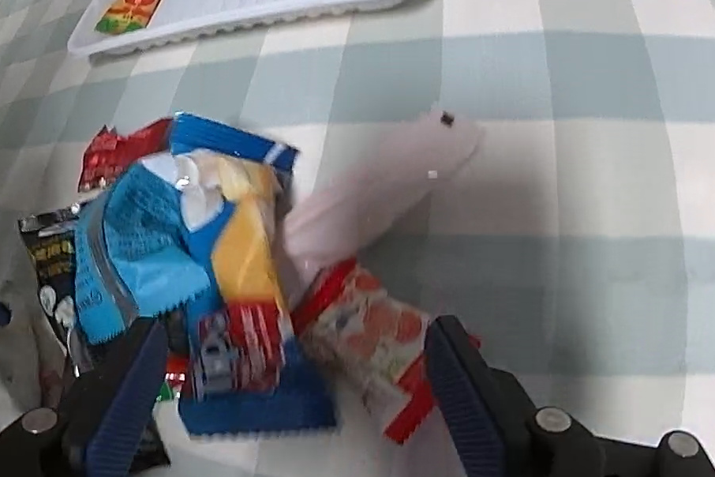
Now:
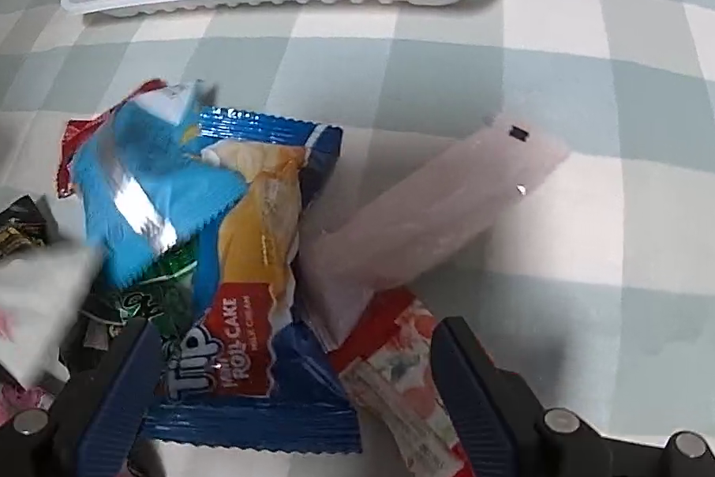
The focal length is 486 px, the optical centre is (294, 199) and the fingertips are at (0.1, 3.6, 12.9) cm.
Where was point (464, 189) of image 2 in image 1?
[396, 176]
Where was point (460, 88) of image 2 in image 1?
[404, 80]
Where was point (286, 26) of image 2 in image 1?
[256, 46]
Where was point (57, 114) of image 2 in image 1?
[72, 145]
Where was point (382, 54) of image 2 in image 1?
[336, 59]
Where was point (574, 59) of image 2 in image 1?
[509, 37]
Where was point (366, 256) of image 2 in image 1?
[316, 237]
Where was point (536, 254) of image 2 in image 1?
[473, 215]
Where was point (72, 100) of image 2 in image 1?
[84, 131]
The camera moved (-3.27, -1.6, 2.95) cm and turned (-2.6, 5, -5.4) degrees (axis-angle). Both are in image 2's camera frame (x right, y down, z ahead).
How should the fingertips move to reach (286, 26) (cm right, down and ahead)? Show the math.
In image 1: (256, 46)
Lens distortion: small
With the camera's turn undone = (256, 46) rotated by (2.6, -5, 5.4) degrees = (228, 15)
Disparity in x = 228 - 286 = -58 px
Pixels from centre = 228 - 294 = -66 px
Depth = (focal length * move right - pixels from centre * move ahead) / disparity = (486 * (-3.27) - (-66) * 2.95) / (-58) = (-1589.22 - (-194.7)) / (-58) = -1394.52 / (-58) = 24.0 cm
Right of the camera ~ -0.4 cm
Down from the camera ~ -9.0 cm
Offset = (right, down, depth) - fingertips = (-0.4, -9.0, 24.0) - (0.1, 3.6, 12.9) = (-0.5, -12.6, 11.1) cm
Between the fingers? no
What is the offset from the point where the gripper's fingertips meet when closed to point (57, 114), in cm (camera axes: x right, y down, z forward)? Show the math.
In image 1: (72, 145)
Lens distortion: too large to triangulate
Depth ~ 26.6 cm
Right of the camera ~ -14.3 cm
Down from the camera ~ -5.1 cm
Offset = (right, down, depth) - fingertips = (-14.3, -5.1, 26.6) - (0.1, 3.6, 12.9) = (-14.4, -8.7, 13.7) cm
Between the fingers? no
